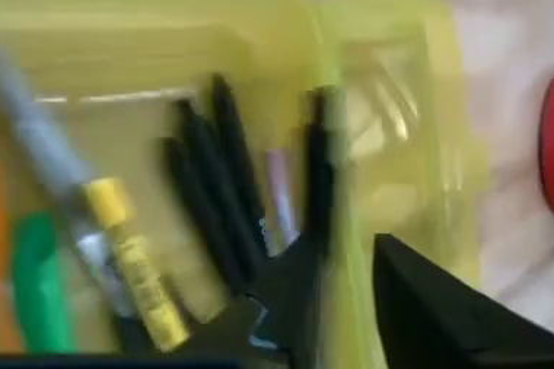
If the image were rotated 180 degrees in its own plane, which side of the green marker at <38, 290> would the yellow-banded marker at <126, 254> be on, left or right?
left
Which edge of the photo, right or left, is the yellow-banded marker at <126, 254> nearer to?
left
